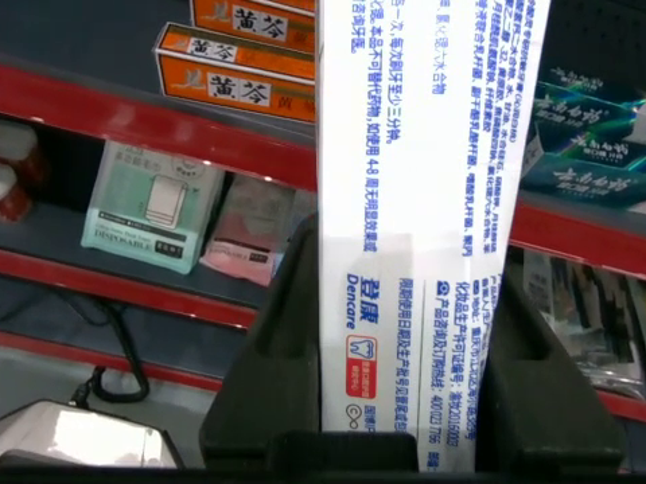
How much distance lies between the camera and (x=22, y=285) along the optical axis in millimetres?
1043

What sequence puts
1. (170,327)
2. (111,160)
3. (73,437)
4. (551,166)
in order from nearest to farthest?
1. (551,166)
2. (111,160)
3. (73,437)
4. (170,327)

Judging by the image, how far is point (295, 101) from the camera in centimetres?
35.6

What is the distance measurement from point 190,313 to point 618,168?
647 millimetres

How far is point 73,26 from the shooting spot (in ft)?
1.282

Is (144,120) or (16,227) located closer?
(144,120)

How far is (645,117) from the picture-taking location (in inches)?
16.24

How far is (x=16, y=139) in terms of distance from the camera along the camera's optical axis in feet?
2.386

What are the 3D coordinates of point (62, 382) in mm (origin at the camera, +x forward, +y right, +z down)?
(1082, -614, 333)

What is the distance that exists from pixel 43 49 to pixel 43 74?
2.8 cm

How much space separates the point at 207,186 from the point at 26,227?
0.994 feet

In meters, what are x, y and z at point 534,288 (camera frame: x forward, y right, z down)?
(0.763, 0.372, 0.082)

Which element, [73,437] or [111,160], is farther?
[73,437]

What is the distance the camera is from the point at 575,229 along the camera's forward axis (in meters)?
0.389

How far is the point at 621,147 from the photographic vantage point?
1.221 ft

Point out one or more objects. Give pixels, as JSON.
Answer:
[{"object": "tall white-and-pink toothpaste box", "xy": [425, 202]}]

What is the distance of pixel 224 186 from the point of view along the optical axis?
0.795 meters

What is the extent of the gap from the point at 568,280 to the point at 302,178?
26.57 inches
